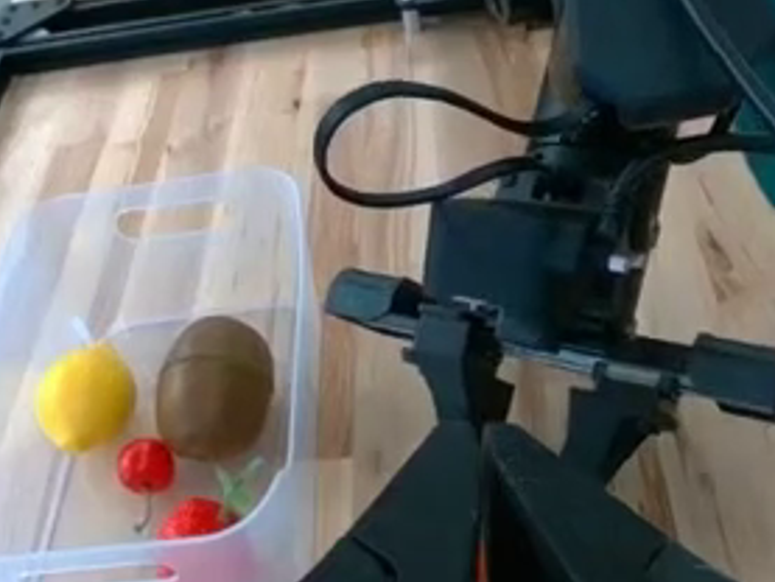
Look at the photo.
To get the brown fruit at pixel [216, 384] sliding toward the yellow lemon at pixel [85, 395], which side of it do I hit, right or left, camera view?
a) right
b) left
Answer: a)
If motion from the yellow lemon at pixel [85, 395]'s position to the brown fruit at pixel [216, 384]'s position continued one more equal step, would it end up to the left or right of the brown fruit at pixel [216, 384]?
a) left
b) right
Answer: b)
